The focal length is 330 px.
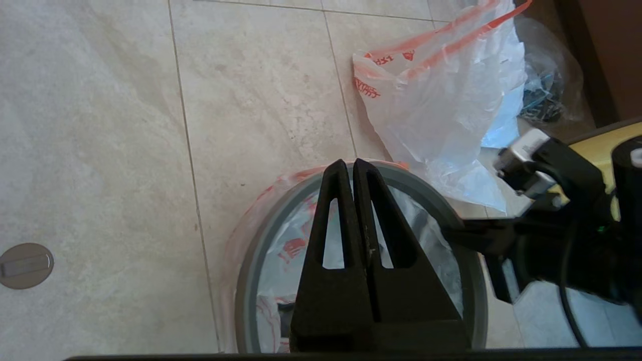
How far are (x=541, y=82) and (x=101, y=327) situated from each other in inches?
39.24

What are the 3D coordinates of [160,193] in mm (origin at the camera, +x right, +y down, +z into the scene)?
(-252, 14, 512)

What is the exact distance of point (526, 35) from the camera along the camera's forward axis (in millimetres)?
842

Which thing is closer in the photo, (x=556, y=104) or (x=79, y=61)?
(x=79, y=61)

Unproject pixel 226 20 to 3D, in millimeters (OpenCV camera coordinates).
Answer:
(-184, -322, 637)

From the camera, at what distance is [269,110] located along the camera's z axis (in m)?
0.621

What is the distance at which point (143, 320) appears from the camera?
0.464 meters

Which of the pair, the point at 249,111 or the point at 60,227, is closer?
the point at 60,227

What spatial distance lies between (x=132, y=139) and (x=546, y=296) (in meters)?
0.936

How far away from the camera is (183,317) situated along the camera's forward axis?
48.2 centimetres

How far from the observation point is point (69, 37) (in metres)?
0.519

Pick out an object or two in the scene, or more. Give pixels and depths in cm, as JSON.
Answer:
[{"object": "bin", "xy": [473, 294], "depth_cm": 33.4}]

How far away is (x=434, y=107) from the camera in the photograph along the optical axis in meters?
0.487

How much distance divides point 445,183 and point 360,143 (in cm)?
18.5

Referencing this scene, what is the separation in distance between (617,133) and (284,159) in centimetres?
66.4

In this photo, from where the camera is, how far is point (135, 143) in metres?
0.517

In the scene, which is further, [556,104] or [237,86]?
[556,104]

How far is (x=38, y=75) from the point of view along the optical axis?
1.603 feet
